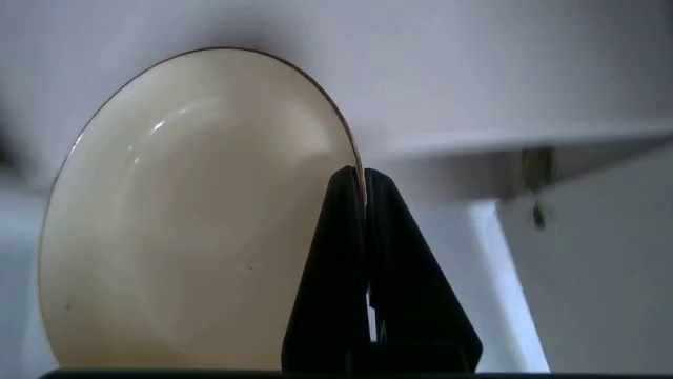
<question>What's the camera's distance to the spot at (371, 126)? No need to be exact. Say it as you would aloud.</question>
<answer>Twenty-three centimetres</answer>
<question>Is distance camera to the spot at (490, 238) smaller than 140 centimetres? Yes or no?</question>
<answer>Yes</answer>
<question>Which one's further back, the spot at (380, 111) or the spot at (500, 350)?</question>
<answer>The spot at (500, 350)</answer>
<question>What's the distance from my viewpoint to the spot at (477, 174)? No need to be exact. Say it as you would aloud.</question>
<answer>Fifty centimetres</answer>
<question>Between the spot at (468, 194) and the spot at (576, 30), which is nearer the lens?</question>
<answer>The spot at (576, 30)</answer>
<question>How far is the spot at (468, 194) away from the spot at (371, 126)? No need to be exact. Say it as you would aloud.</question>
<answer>Thirty-two centimetres</answer>
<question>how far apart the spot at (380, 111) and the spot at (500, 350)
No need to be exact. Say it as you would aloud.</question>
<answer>Fifty centimetres</answer>
